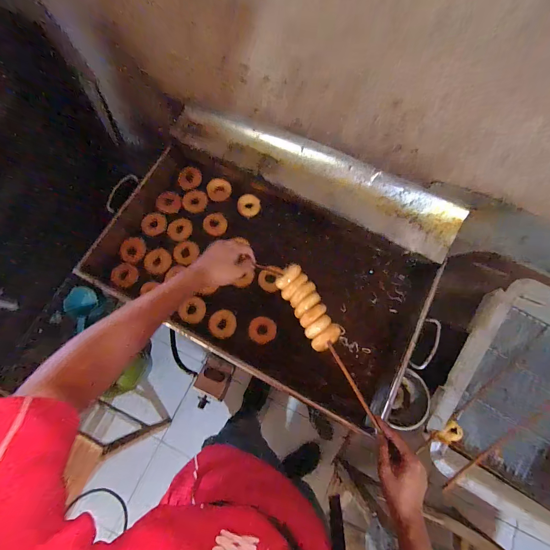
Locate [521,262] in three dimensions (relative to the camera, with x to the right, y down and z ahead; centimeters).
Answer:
(63.8, -3.3, 74.2)

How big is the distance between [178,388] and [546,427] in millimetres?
1382

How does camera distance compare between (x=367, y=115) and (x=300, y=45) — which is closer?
(x=300, y=45)

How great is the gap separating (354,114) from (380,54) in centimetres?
13.2

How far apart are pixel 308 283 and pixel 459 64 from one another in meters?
0.458

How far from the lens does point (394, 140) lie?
0.630 meters

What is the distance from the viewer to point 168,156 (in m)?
0.842

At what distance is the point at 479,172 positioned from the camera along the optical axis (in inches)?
24.16

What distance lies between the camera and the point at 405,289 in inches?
30.71

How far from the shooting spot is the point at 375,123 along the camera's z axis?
24.11 inches

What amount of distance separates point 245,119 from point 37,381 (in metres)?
0.736

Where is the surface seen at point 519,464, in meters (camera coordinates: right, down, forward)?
(0.578, 0.450, 0.679)

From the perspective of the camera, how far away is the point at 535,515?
0.636m

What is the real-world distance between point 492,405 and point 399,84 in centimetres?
77.3

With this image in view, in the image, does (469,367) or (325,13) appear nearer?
(325,13)

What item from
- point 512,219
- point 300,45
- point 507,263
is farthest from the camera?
point 507,263

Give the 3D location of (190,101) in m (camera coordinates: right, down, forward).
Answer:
(-0.240, -0.492, 0.811)

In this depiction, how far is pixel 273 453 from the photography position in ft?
4.364

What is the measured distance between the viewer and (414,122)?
0.571 metres

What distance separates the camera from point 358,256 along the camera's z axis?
0.817 meters

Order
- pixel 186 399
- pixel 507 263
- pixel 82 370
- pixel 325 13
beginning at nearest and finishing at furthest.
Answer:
pixel 82 370 → pixel 325 13 → pixel 507 263 → pixel 186 399

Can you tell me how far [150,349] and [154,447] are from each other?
17.71 inches

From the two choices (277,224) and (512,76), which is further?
(277,224)
